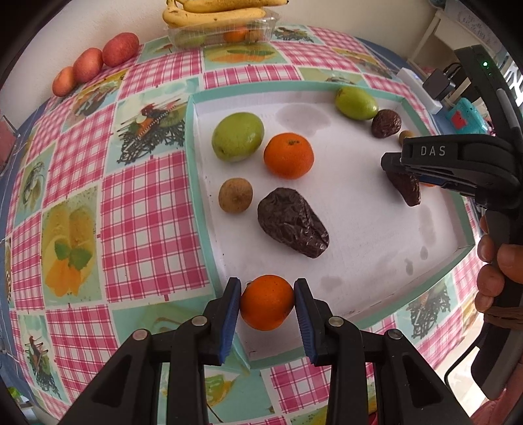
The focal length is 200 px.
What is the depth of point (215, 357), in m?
0.063
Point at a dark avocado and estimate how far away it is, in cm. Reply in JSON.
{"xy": [292, 226], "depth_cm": 12.6}
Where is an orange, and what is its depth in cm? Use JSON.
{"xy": [267, 306], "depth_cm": 10.4}
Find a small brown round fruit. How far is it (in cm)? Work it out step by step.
Pixel: (235, 195)
Edge pixels: (235, 178), (235, 214)
Apparent span = 214 - 178 = 36 px
Physical span ≈ 2.6 cm
Distance from the camera = focal length · physical span / apparent span = 200 · 2.6 / 36 = 14.4 cm
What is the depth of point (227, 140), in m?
0.134
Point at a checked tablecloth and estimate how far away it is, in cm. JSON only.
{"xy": [147, 212], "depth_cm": 14.9}
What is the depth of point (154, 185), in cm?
15.5
